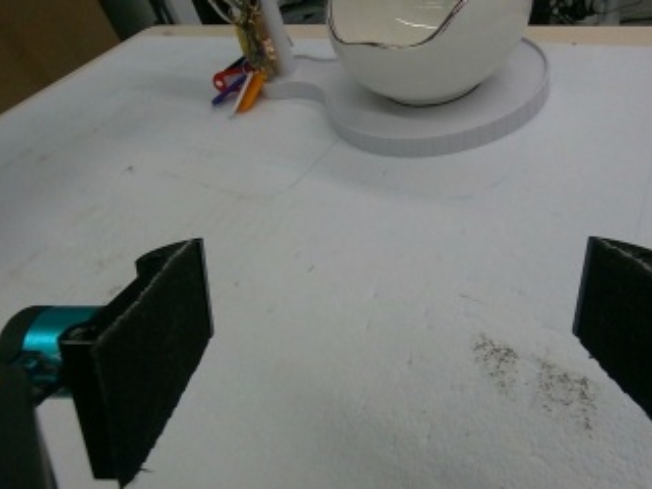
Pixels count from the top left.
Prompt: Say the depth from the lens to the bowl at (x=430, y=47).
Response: Close to 10.0 in.

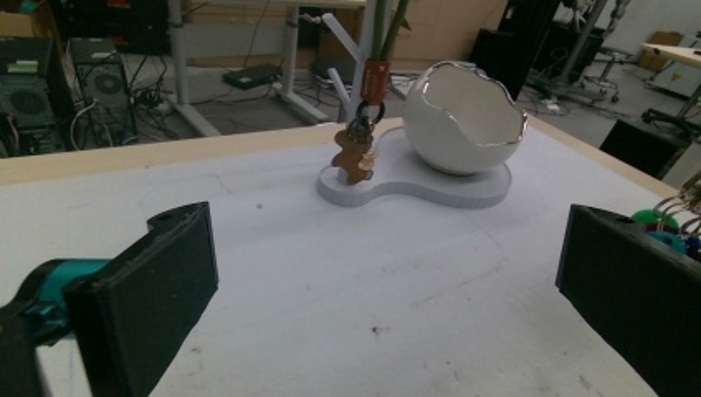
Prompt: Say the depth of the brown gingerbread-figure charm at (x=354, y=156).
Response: Close to 13.2 in.

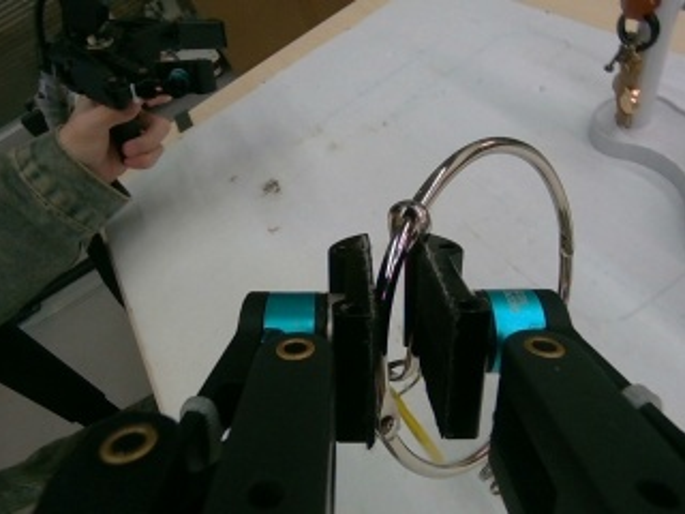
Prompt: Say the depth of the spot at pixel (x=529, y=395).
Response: Close to 2.4 in.

